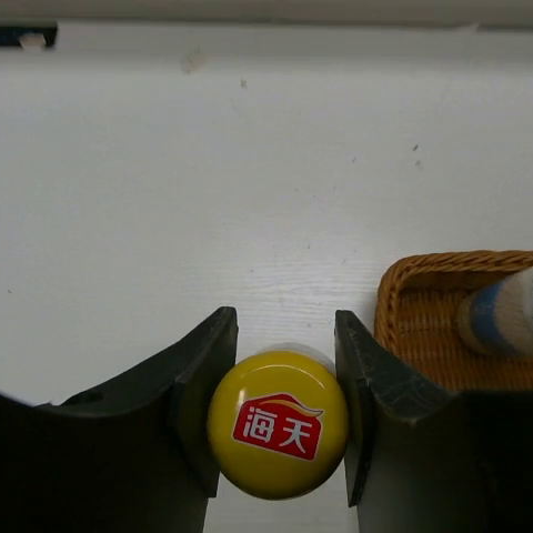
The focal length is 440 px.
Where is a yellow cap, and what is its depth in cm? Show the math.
Pixel: (278, 424)
Edges: (260, 353), (295, 495)
Apparent size = √((295 - 260)² + (495 - 353)²) = 146 px
Actual size ≈ 3.1 cm
Depth = focal length × actual size / apparent size = 440 × 3.1 / 146 = 9.3 cm
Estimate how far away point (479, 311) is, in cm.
32.9
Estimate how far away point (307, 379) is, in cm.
9.5
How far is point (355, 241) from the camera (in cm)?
41.4
